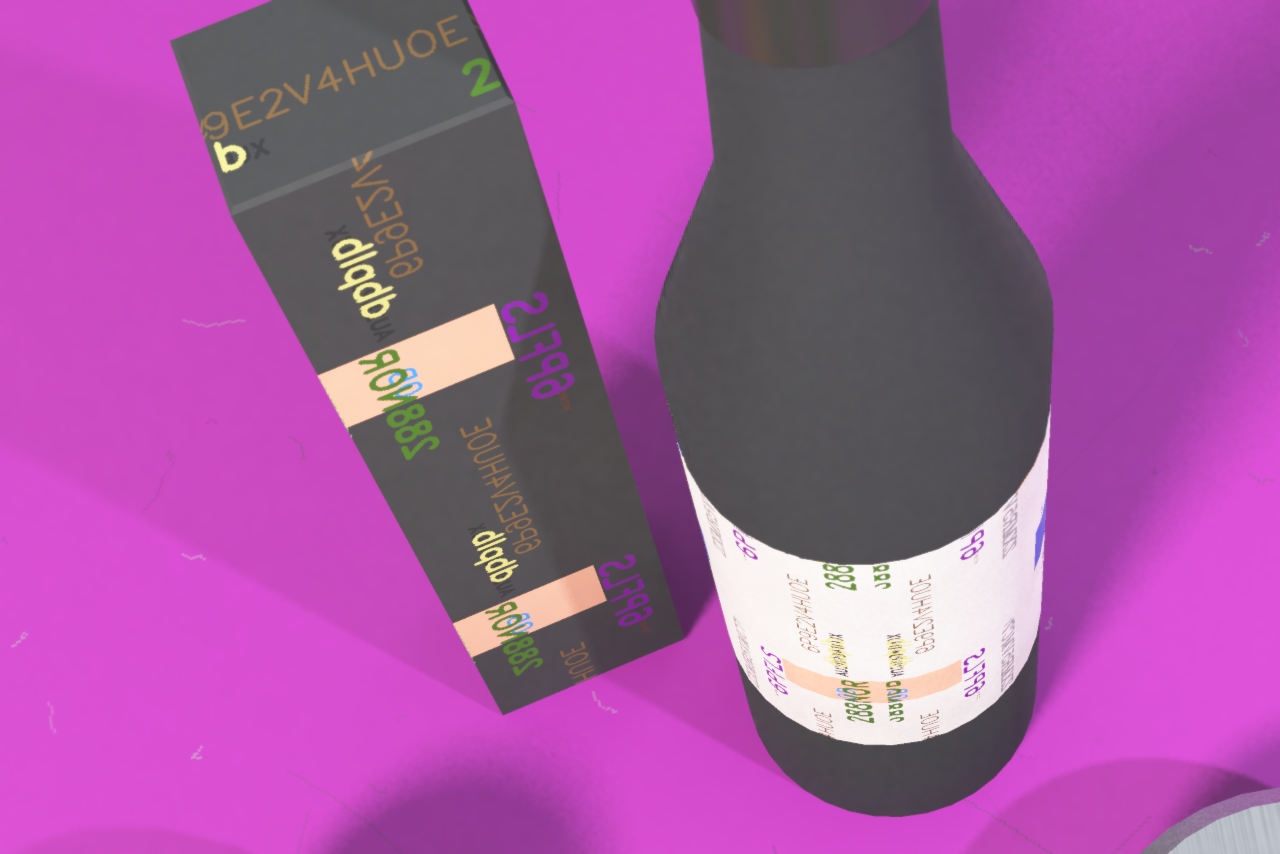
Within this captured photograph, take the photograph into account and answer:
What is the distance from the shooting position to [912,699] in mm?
357

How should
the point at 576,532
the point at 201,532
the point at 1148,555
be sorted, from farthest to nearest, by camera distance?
the point at 201,532, the point at 1148,555, the point at 576,532

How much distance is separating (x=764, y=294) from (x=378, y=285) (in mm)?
62

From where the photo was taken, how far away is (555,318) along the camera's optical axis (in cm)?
32.4

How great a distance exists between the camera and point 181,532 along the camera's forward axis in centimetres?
46.7

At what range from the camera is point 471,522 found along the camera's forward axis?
36.4 centimetres

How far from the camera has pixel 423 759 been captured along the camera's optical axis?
1.411 feet

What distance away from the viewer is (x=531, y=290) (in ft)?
1.035

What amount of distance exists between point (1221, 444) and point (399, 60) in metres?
0.228

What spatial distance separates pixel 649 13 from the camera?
52.6 centimetres

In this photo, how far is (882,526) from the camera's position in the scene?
0.300 m

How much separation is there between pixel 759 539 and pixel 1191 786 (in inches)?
5.43

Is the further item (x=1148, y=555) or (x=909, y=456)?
(x=1148, y=555)

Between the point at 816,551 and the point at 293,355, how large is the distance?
0.213 m

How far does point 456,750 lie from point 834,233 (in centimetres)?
20.4

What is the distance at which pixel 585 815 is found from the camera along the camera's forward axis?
0.418 metres

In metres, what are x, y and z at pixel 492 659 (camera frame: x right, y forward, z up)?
(-0.030, 0.409, -0.047)

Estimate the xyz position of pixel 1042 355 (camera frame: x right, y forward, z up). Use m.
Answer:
(0.059, 0.295, 0.010)

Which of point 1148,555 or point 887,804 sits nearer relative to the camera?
point 887,804

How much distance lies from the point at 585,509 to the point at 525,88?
6.98 inches

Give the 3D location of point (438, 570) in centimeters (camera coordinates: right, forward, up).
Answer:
(-3.7, 37.3, -2.6)

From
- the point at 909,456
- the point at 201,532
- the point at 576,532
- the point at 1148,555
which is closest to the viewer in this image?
the point at 909,456
